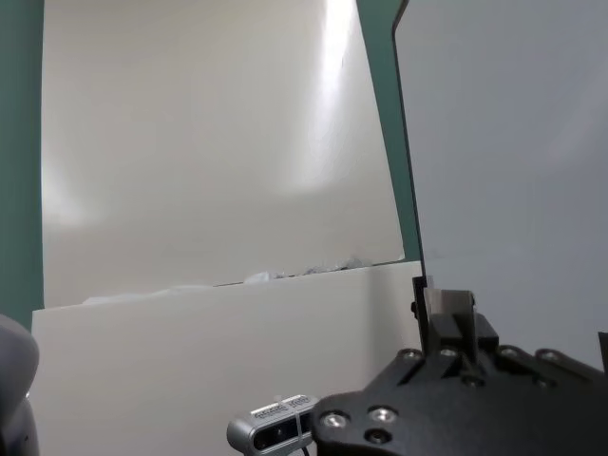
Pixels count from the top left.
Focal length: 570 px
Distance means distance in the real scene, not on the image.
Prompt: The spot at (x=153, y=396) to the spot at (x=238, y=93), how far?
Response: Approximately 753 mm.

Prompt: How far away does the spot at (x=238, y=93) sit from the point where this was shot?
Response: Approximately 1445 mm.

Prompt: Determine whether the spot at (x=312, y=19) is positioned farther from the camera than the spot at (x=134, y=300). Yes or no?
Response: yes

